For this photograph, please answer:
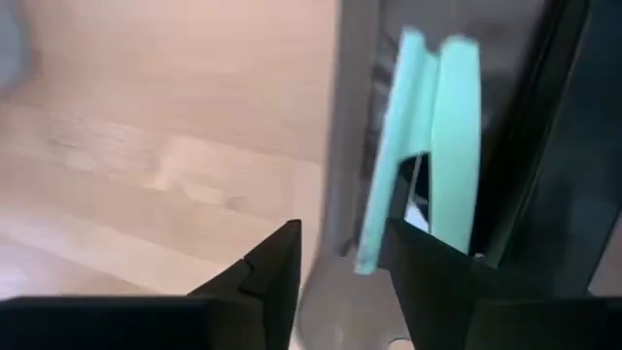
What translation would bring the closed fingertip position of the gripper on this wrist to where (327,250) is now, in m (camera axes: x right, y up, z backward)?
(-0.001, -0.031, -0.106)

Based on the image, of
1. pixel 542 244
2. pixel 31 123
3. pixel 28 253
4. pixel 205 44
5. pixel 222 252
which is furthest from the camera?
pixel 28 253

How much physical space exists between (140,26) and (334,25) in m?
0.148

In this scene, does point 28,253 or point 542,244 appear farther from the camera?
point 28,253

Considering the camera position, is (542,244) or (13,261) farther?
(13,261)

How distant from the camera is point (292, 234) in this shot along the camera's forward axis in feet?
0.291

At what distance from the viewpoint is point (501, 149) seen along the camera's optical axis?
164 mm

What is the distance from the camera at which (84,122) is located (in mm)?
266

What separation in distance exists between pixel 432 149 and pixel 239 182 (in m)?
0.141

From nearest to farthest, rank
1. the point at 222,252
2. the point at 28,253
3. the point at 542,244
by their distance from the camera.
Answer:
the point at 542,244 → the point at 222,252 → the point at 28,253

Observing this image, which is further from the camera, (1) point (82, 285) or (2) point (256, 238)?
(1) point (82, 285)

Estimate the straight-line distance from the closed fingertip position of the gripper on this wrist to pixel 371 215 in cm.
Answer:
3.6

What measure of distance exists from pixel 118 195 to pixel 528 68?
0.308 meters

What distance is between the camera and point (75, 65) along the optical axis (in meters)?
0.257

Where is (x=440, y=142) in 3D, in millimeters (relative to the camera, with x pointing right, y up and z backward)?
(53, 15, -131)

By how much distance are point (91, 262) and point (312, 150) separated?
251 mm

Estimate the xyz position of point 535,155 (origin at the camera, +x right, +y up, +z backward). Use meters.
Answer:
(0.111, 0.011, -0.155)

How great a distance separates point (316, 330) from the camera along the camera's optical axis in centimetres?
23.0

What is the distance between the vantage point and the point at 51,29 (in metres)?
0.257

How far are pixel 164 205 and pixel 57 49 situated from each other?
160 millimetres

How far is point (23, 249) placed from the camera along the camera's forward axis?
328 mm

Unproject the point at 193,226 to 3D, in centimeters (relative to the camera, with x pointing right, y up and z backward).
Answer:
(-9.5, -3.8, -24.9)

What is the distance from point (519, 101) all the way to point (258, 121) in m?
0.153

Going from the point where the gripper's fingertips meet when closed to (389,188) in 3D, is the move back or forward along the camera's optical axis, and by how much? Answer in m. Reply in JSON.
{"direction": "forward", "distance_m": 0.028}

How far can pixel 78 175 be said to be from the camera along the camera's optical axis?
0.919 feet

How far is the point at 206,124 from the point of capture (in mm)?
227

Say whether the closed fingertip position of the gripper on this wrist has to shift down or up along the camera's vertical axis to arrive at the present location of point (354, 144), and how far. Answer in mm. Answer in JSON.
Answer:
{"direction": "up", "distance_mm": 39}
